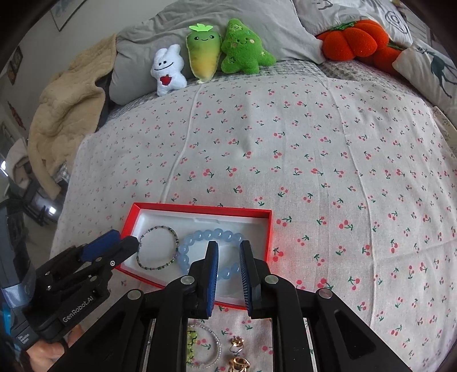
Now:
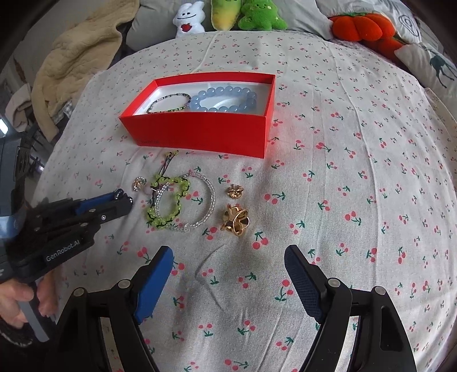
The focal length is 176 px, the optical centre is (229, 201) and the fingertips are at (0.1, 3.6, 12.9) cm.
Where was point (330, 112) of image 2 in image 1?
[338, 221]
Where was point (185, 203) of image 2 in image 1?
[196, 348]
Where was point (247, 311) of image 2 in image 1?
out of view
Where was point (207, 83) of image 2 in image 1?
[193, 219]
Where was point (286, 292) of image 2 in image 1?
out of view
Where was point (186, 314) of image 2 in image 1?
out of view
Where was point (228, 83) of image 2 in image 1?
[217, 222]
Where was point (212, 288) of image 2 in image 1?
out of view
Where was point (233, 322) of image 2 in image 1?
out of view
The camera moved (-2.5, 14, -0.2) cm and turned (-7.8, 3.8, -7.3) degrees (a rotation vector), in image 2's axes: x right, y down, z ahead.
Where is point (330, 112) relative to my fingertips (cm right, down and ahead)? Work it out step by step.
Same point in image 1: (338, 221)
Lens distortion: too large to triangulate
Estimated depth: about 19.5 cm
Right of the camera: about 14.2 cm
Down from the camera: about -12.6 cm
From the fingertips = (right, down, depth) - fingertips = (14.2, -12.6, 19.5) - (0.1, 3.6, 12.9) = (14.1, -16.2, 6.6) cm
Between the fingers? no
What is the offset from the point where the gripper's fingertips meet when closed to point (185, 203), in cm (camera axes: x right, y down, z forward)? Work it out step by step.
Same point in image 1: (196, 348)
Lens distortion: too large to triangulate
Estimated depth: about 17.0 cm
Right of the camera = (x - centre x) * depth / focal length = (185 - 229) * 17.0 / 176 = -4.2 cm
Down from the camera = (y - centre y) * depth / focal length = (203 - 201) * 17.0 / 176 = 0.2 cm
From the fingertips = (right, down, depth) - fingertips = (-4.2, 0.2, 17.0) - (0.1, 3.6, 12.9) = (-4.3, -3.4, 4.1) cm
Between the fingers? no
